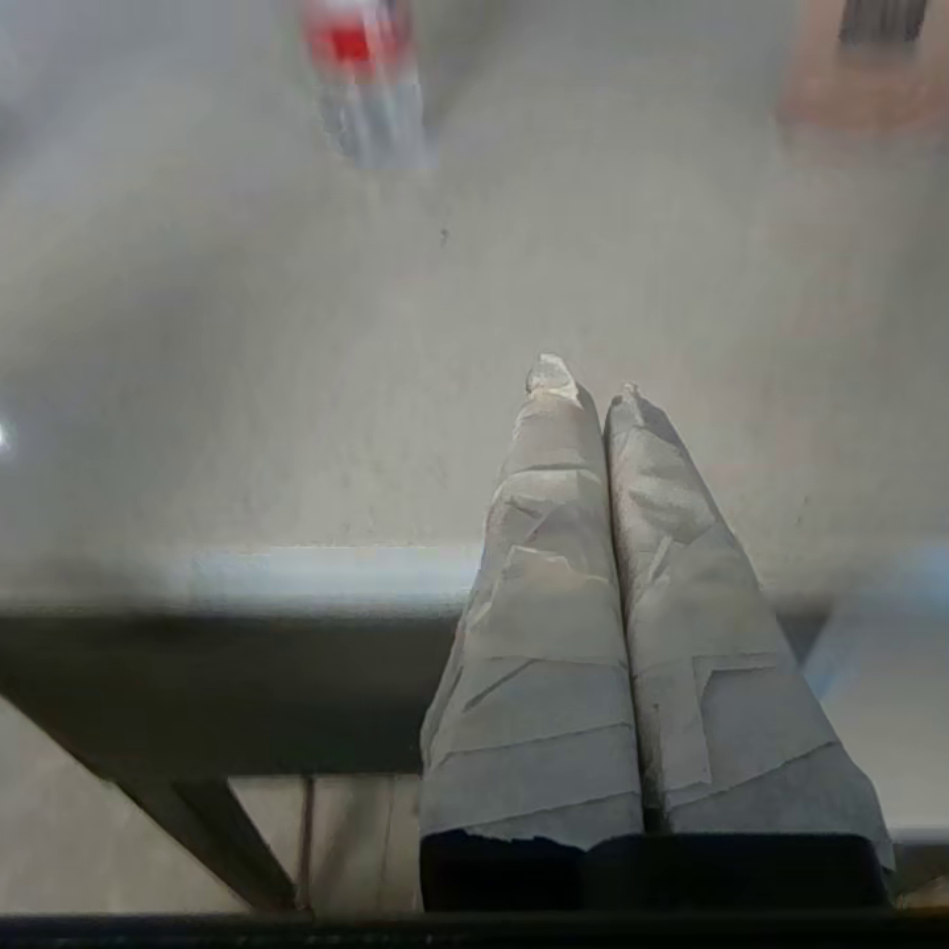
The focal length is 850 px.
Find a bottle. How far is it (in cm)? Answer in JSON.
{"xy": [385, 133], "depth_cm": 51.2}
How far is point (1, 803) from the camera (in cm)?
112.2
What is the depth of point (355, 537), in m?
0.347
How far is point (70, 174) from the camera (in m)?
0.523
